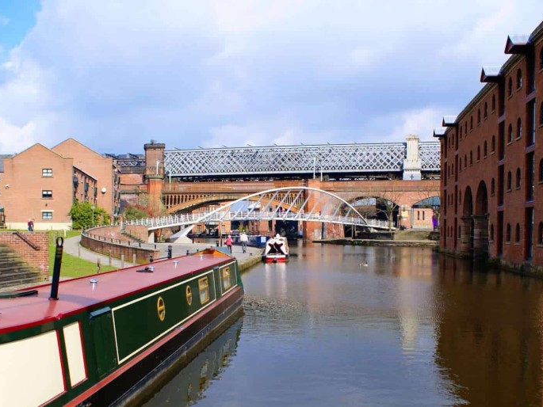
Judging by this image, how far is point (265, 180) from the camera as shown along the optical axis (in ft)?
256

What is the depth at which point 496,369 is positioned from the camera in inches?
331

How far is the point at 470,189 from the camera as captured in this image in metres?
32.3

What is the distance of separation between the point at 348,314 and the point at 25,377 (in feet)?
30.2

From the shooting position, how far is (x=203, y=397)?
7.19 m

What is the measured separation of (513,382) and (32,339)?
20.5 feet

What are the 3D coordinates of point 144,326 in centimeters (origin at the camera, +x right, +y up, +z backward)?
(-164, -160, -723)

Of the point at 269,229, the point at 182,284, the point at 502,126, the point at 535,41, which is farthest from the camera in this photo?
the point at 269,229

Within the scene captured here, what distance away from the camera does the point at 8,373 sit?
14.4ft

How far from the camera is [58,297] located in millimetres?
6087

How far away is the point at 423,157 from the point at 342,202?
17.5m

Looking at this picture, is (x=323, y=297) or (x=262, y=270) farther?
(x=262, y=270)

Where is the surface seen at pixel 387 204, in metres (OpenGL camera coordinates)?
(12.45, -0.13, -60.79)

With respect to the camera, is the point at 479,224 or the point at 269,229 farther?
the point at 269,229

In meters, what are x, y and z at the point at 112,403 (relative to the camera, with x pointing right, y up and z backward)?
(-1.71, -2.16, -6.01)

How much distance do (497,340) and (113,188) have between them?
5779 centimetres

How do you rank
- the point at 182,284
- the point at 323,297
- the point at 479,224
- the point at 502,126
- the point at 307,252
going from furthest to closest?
the point at 307,252, the point at 479,224, the point at 502,126, the point at 323,297, the point at 182,284

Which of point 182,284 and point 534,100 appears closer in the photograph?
point 182,284

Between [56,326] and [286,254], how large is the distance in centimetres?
2403

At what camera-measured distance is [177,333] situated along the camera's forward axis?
8377mm

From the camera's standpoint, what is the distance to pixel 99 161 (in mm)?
61037

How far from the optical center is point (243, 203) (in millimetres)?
73313

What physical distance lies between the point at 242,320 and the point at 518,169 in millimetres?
15292
